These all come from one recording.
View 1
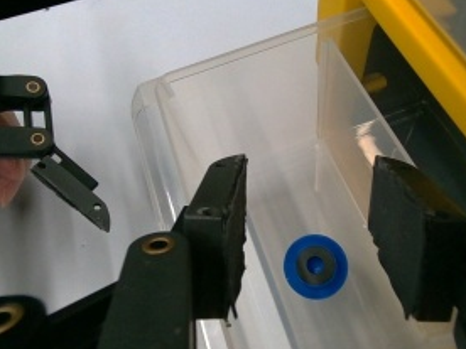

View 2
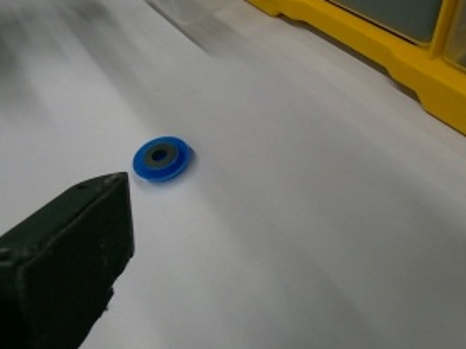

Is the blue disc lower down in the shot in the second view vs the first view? No
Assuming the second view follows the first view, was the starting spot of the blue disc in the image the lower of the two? Yes
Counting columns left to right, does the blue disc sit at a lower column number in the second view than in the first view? Yes
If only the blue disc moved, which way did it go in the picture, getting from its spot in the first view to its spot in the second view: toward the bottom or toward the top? Toward the top
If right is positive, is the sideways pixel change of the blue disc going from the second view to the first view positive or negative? Positive
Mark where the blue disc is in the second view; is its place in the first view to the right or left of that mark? Right
